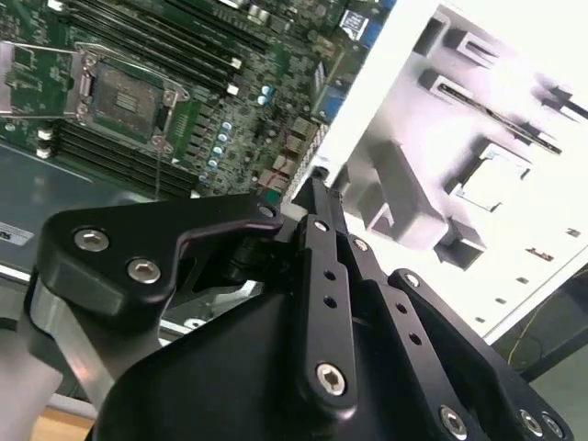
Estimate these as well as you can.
Pixel (x=330, y=114) is how far from the camera in inches? Just the number.
8.5

Any idea how far pixel (x=63, y=39) is from pixel (x=330, y=114) in inches? Just the number.
10.0

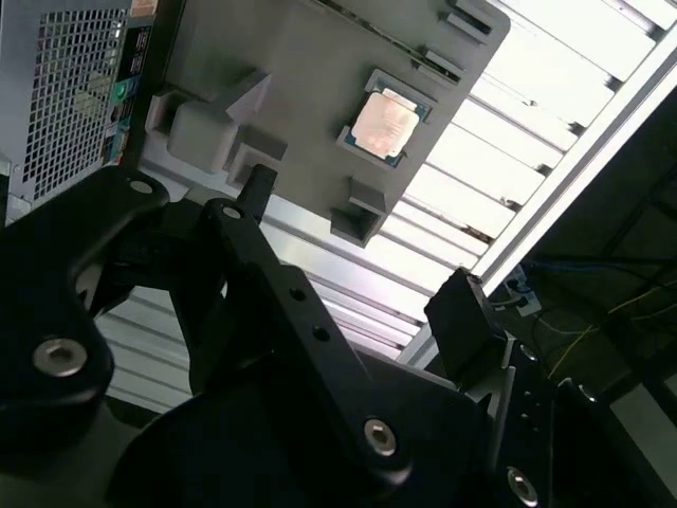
Pixel (x=294, y=239) is how far from the camera in inches? Just the number.
15.9

Any idea how far pixel (x=306, y=55) is from pixel (x=120, y=48) in inches? Just the number.
5.0

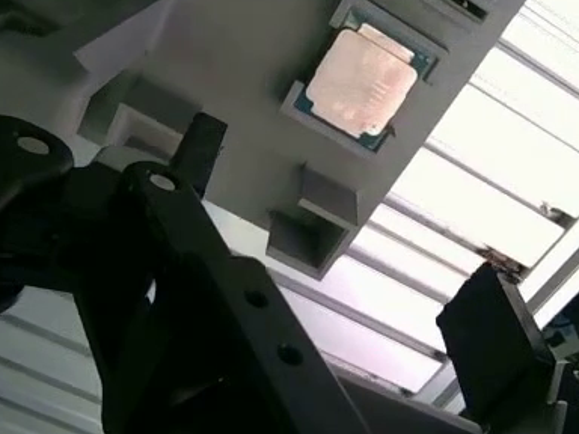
Pixel (x=569, y=118) is how far from the camera in inches? Just the number.
12.1

Any idea how far pixel (x=27, y=148) is from pixel (x=71, y=419) in inches? Just the number.
15.3

